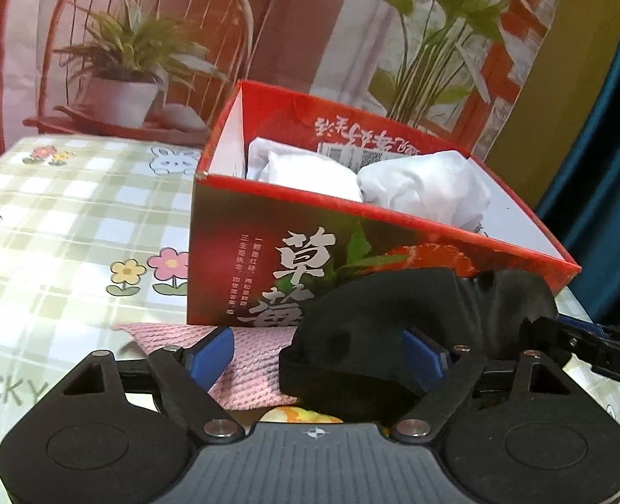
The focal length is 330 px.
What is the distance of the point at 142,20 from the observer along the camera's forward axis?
0.37m

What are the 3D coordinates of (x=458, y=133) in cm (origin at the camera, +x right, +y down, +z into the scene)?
(27.2, -21.9, 53.6)

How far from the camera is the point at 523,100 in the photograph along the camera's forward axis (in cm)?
48.9

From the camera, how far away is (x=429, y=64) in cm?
45.2

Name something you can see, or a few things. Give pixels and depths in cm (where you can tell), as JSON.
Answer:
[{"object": "checked worktop", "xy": [60, 220], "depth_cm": 24.0}, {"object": "pink knit cloth", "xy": [253, 370], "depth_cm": 17.3}, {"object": "black eye mask", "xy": [389, 329]}, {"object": "red box", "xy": [244, 273], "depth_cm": 16.8}]

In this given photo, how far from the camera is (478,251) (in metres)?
0.17

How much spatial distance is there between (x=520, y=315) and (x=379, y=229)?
0.333 ft

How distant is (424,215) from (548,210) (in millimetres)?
597

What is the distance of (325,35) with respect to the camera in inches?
16.61

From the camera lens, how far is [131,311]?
205 millimetres

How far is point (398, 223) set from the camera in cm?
15.8

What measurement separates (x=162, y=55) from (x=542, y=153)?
0.77m

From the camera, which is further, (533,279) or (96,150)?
(96,150)

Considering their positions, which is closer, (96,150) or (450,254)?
(450,254)

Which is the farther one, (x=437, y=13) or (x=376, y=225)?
(x=437, y=13)

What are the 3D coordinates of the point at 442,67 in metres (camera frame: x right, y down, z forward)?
(0.219, -0.308, 0.455)

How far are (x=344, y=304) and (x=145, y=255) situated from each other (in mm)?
178

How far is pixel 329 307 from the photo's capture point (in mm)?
162
